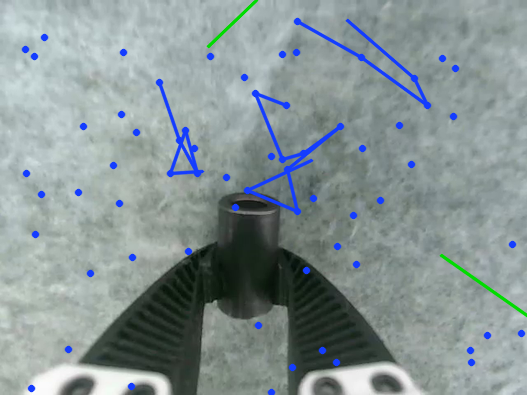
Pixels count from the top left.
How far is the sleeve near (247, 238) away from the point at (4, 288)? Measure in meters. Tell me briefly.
Somewhere around 0.088 meters.
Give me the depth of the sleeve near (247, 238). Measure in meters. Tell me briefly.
Estimated at 0.106 meters.
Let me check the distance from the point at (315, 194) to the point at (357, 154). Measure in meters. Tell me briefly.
They're about 0.019 meters apart.
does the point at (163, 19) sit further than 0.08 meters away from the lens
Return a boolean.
true
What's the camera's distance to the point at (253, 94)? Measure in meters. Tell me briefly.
Its depth is about 0.117 meters.
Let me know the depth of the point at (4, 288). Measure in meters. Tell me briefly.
Maybe 0.126 meters.
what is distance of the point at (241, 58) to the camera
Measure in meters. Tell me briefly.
About 0.114 meters from the camera.
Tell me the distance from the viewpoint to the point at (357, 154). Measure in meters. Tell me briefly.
It's 0.121 meters away.
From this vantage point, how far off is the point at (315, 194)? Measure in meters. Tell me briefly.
The point at (315, 194) sits about 0.124 meters away.
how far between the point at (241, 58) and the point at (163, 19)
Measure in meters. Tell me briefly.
About 0.025 meters, straight-line.
